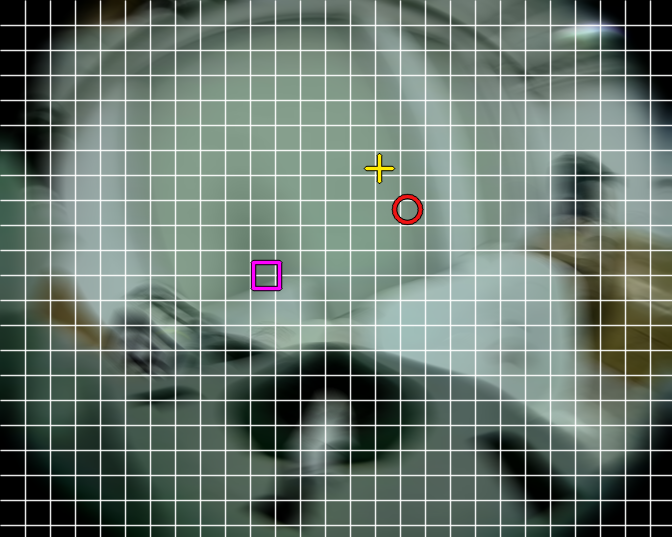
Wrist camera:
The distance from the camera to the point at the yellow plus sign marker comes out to 75 cm.
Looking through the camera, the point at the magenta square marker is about 74 cm away.
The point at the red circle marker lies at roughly 84 cm from the camera.
